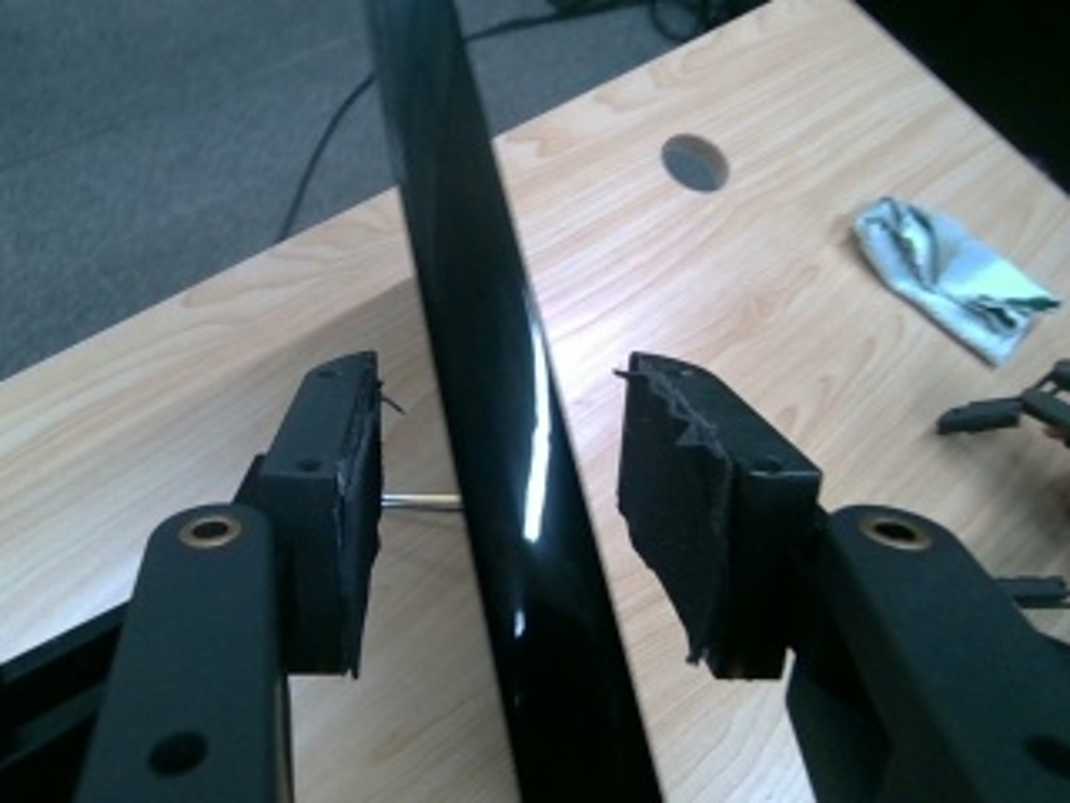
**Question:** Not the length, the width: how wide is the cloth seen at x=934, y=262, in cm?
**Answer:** 5.4 centimetres

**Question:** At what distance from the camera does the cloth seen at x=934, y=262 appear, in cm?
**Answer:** 46.4 centimetres

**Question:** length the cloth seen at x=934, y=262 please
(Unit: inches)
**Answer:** 4.8 inches

